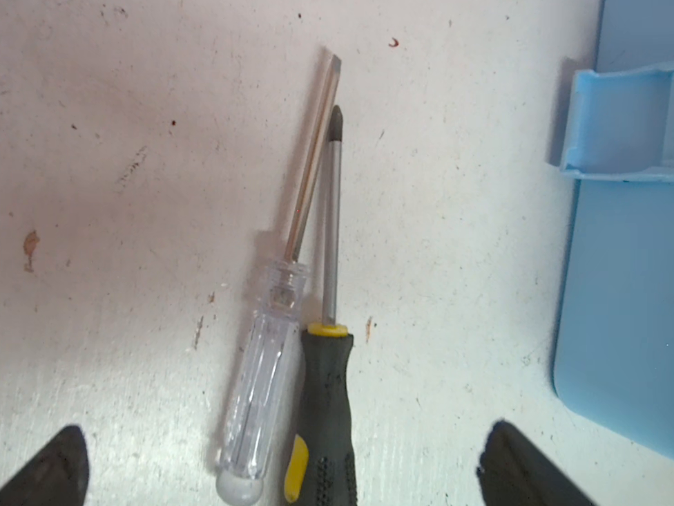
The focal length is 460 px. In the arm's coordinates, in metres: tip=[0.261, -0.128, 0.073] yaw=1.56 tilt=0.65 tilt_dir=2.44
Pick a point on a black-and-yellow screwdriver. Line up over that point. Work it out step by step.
Black-and-yellow screwdriver: pixel (320, 431)
Going straight down, the gripper lands at: (188, 361)
Gap right in the image ≈ 0.040 m
Gap up in the image ≈ -0.023 m
Image right, in the arm's axes = (cos(yaw), sin(yaw)) = (cos(1.56), sin(1.56)) = (0.011, 1.000)
Image up, in the arm's axes = (-sin(yaw), cos(yaw)) = (-1.000, 0.011)
Move = gap right × image right + gap up × image up = 0.040 × (0.011, 1.000) + (-0.023) × (-1.000, 0.011) = (0.023, 0.040) m
Goal = tip + move = (0.261, -0.128) + (0.023, 0.040) = (0.284, -0.088) m
Length of the move = √(0.023² + 0.040²) = 0.046 m
Lined up before moving (within 0.02 m)? 0.046 ≥ 0.02, so no
